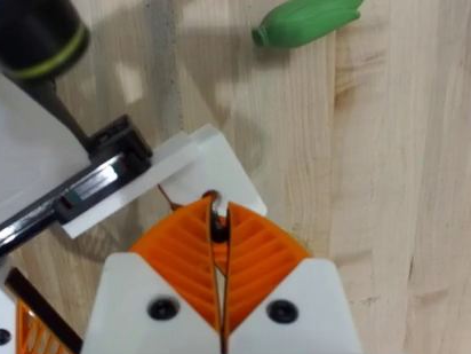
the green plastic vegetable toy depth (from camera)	0.325 meters
